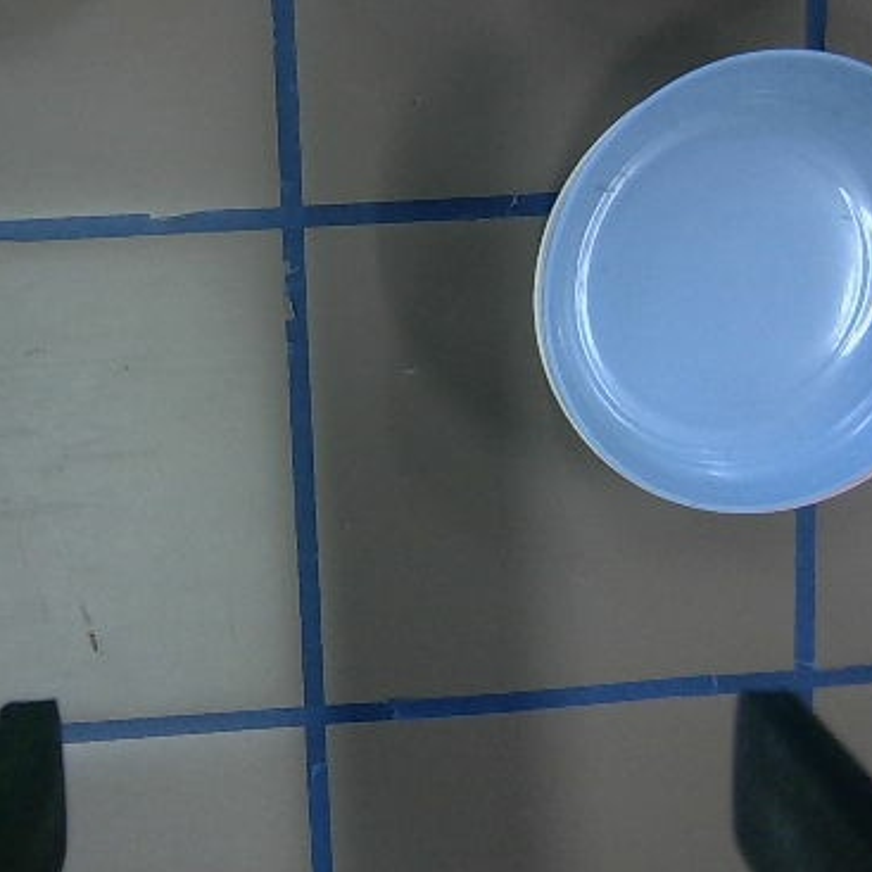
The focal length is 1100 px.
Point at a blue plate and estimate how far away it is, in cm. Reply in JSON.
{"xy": [761, 262], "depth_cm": 51.1}
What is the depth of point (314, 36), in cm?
49.4
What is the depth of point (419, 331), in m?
0.51
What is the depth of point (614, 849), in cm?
55.3
